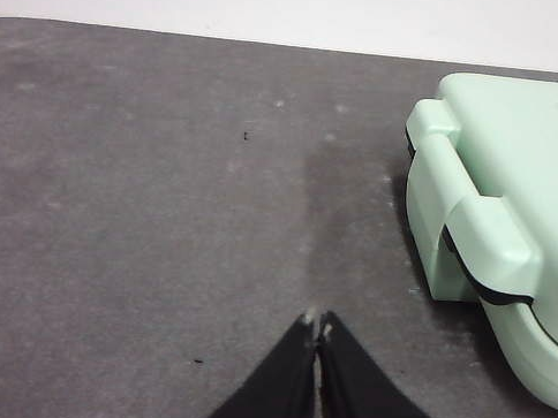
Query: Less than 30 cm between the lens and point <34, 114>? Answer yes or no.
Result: No
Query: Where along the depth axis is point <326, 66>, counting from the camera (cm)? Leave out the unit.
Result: 63.5
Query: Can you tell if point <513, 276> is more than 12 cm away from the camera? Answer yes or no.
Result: Yes
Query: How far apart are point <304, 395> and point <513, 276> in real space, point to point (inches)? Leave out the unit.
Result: 6.0
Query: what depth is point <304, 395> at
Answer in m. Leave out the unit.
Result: 0.097
